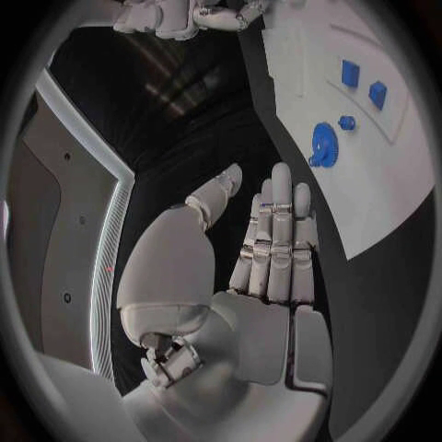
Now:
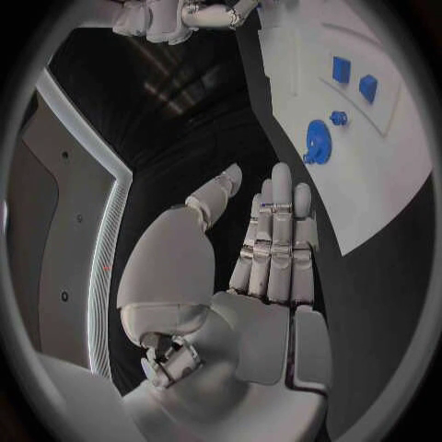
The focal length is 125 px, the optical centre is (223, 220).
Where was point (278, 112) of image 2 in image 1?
[282, 113]
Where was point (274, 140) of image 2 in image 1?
[278, 141]
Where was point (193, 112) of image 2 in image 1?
[195, 113]
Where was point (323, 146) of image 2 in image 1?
[330, 150]
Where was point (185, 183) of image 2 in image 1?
[187, 184]
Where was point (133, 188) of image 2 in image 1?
[135, 189]
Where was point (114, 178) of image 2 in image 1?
[116, 179]
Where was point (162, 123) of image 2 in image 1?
[164, 124]
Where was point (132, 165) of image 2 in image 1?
[133, 166]
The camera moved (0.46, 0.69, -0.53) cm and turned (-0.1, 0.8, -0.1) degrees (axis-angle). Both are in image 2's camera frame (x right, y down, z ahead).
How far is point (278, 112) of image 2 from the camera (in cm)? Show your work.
Same point in image 1: (282, 113)
Lens distortion: too large to triangulate
Estimated depth: about 28.8 cm
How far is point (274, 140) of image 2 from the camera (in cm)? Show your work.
Same point in image 1: (278, 141)
Lens distortion: too large to triangulate
Estimated depth: about 40.3 cm
